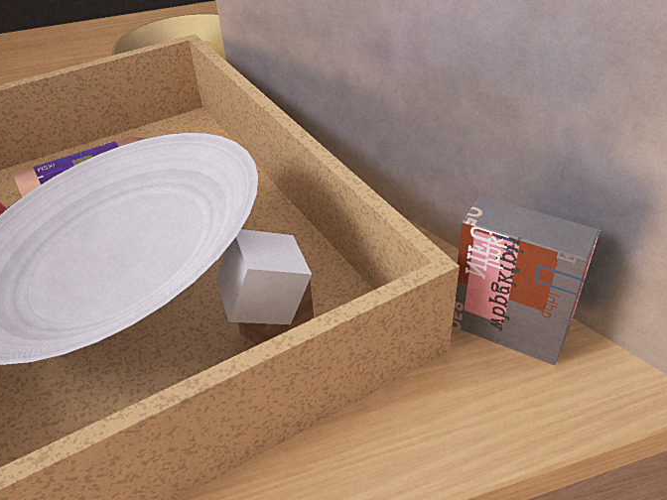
Which would the camera see as farther away: the plate at (96, 248) or pixel (269, 429)?
[a] the plate at (96, 248)
[b] pixel (269, 429)
[a]

Estimate how far from the lens the box at (520, 277) is.
[a] 0.598 m
[b] 0.357 m
[c] 1.003 m
[b]

For this image, determine the depth of the block at (262, 278).
[a] 0.708 m
[b] 0.159 m
[c] 0.076 m
[d] 0.336 m
[d]

From the camera's point of view, is pixel (101, 193) or pixel (364, 441) farther away?
[a] pixel (101, 193)
[b] pixel (364, 441)
[a]

